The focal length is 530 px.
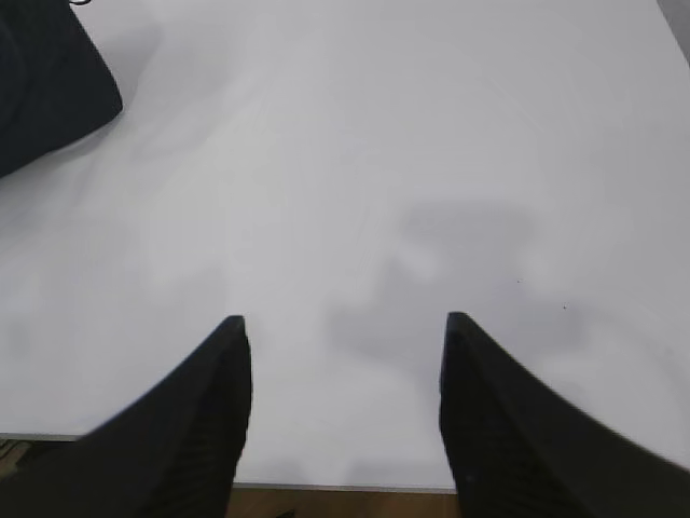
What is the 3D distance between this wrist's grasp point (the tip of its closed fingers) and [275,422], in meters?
0.251

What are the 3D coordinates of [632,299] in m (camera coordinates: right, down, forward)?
(0.203, 0.043, 0.381)

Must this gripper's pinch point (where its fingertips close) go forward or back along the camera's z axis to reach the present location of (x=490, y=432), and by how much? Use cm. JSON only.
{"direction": "back", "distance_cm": 3.6}

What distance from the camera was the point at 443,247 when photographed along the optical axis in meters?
0.415

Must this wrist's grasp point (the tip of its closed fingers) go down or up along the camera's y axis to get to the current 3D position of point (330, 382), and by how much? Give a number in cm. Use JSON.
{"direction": "down", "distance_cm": 7.2}

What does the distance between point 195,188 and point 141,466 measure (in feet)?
1.376

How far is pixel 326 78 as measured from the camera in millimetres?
533

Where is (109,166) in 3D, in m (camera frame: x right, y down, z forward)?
(-0.216, -0.066, 0.484)

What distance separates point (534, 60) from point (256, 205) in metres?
0.312

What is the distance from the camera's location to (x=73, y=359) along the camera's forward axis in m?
0.383

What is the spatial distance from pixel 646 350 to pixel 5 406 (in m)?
0.439

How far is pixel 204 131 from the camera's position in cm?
50.2

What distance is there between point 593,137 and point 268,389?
0.348 meters

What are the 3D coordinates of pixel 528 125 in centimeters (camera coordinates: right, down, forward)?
(16.4, -10.3, 48.1)

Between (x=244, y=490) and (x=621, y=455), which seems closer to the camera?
(x=621, y=455)

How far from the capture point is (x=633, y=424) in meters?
0.334

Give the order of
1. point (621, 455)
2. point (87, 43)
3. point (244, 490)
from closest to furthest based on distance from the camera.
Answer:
point (621, 455) < point (244, 490) < point (87, 43)

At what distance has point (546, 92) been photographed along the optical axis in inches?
19.80

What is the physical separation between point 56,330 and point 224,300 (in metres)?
0.125

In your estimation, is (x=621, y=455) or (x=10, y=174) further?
(x=10, y=174)

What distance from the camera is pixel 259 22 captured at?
591 millimetres

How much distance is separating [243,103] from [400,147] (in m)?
0.165

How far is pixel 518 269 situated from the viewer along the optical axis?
1.312 ft

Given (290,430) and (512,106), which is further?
(512,106)

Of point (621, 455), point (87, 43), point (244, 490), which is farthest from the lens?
point (87, 43)

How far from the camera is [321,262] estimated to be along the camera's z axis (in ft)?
1.358

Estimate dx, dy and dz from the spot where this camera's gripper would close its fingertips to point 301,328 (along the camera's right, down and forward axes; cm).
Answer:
(-3.2, 3.9, 26.3)
